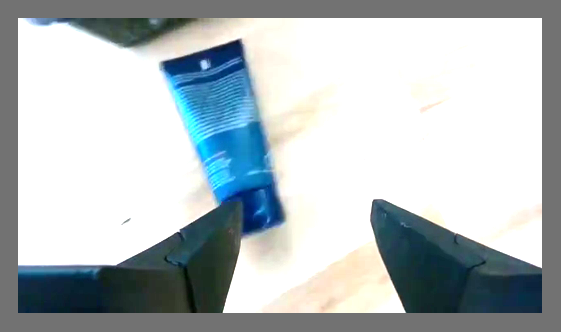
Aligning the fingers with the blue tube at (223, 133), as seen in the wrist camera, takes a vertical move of three centimetres up.
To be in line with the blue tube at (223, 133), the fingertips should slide four centimetres left.
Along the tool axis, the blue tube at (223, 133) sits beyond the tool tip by three centimetres.
